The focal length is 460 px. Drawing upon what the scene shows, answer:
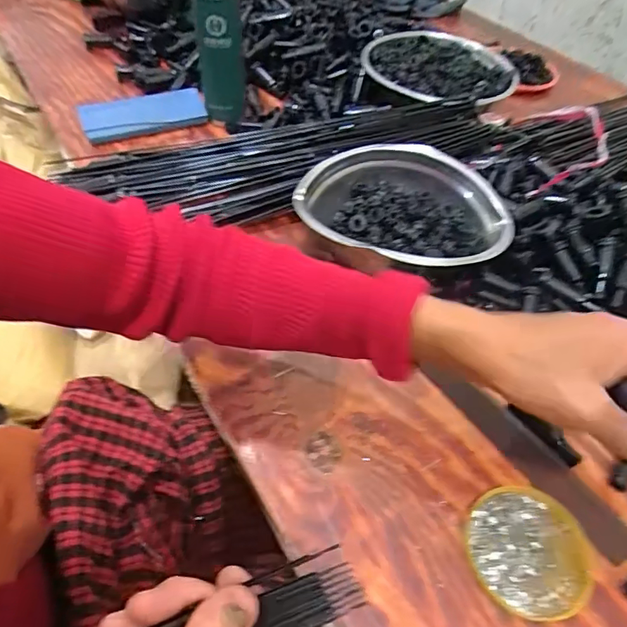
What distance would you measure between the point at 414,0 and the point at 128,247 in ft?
3.09

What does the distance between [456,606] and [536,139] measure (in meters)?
0.57

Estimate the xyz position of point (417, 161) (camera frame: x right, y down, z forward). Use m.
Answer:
(0.121, -0.176, 0.537)

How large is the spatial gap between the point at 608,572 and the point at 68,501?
44.5cm

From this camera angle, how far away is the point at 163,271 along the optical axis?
0.30m

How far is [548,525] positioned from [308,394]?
20.5cm

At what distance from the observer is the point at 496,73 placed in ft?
2.30

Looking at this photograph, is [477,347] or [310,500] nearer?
[477,347]

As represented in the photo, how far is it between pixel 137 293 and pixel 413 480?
0.804 feet

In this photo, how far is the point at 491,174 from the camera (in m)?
0.57

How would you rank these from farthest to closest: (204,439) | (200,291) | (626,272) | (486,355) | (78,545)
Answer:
(204,439), (626,272), (78,545), (200,291), (486,355)

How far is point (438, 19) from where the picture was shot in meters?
0.93

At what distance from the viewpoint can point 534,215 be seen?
50.5 centimetres

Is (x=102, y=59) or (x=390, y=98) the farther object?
(x=102, y=59)

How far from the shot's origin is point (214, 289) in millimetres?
308

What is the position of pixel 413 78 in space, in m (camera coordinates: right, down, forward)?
(0.142, -0.333, 0.658)

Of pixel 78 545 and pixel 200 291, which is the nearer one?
pixel 200 291

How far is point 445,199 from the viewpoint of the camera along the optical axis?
51.7cm

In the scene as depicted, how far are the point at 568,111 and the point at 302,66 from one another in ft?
1.27

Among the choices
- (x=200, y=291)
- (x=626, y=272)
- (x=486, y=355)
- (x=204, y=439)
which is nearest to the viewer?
(x=486, y=355)

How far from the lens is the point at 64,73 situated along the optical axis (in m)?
0.78

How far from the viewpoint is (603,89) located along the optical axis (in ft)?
2.75

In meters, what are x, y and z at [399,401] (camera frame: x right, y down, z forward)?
(0.074, 0.076, 0.400)
